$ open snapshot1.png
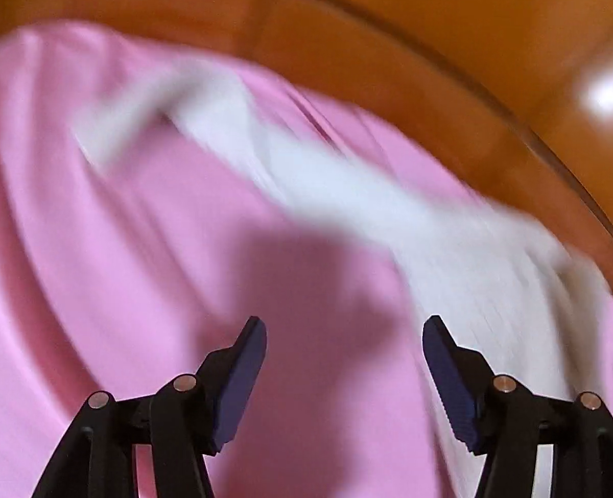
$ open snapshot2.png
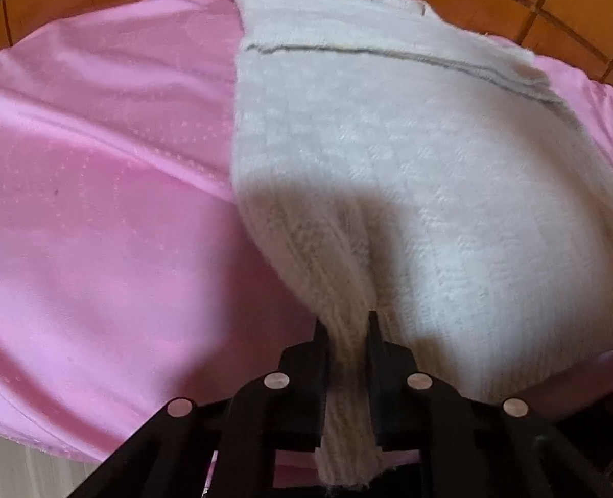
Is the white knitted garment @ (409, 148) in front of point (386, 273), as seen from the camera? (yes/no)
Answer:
no
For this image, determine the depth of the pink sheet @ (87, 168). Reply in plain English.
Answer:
Roughly 15.9 centimetres from the viewpoint.
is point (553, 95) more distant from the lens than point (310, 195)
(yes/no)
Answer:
yes
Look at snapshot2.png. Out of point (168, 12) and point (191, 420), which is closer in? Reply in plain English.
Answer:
Point (191, 420), I think.
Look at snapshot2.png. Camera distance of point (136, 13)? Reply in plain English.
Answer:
About 29.5 centimetres.
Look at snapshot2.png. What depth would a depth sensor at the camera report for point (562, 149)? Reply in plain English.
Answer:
Its depth is about 24.1 centimetres.
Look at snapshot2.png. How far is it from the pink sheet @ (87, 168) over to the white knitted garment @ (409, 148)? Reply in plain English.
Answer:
Somewhere around 21.2 centimetres.
